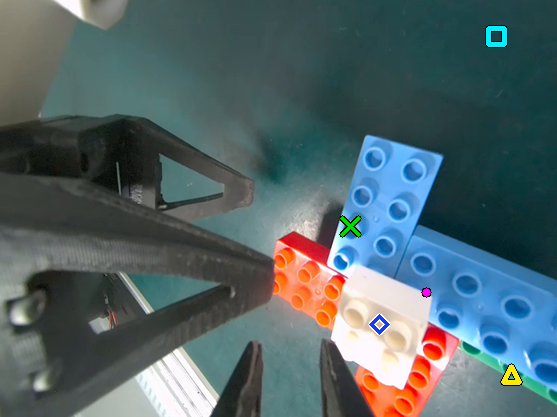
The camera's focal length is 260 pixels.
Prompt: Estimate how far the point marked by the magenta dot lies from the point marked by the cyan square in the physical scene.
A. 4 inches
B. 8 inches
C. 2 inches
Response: A

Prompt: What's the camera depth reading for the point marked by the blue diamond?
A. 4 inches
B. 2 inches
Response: A

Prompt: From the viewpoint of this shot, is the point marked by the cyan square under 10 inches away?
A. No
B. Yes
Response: B

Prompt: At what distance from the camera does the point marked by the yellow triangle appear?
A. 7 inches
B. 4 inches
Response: B

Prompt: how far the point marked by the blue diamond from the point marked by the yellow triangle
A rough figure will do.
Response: 3 inches.

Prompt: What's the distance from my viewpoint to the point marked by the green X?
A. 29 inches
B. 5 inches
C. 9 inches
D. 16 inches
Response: B

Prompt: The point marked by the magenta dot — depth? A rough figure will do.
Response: 4 inches.

